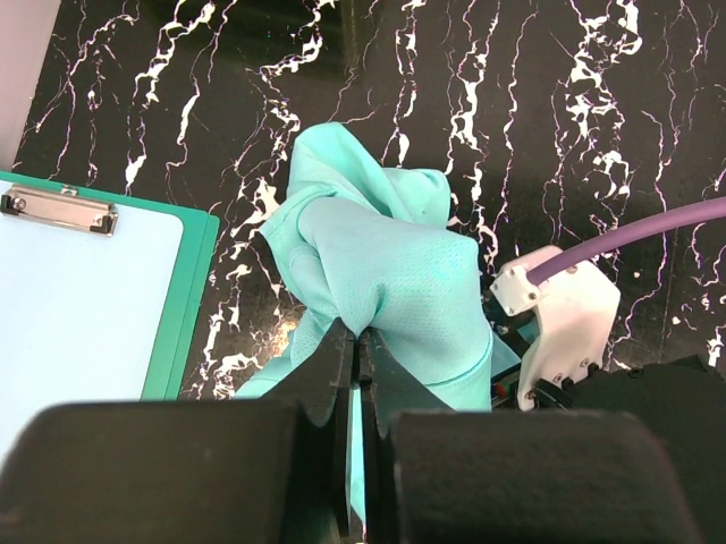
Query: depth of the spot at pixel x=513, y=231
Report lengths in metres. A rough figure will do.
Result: 0.38 metres
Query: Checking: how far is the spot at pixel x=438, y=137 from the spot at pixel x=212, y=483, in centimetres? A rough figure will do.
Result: 39 centimetres
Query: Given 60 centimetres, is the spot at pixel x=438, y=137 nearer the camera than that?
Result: yep
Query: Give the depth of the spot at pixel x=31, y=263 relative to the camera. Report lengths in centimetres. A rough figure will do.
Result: 38 centimetres
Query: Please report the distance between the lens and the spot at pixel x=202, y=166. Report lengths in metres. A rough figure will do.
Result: 0.39 metres
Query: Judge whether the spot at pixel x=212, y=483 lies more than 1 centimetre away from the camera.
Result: yep
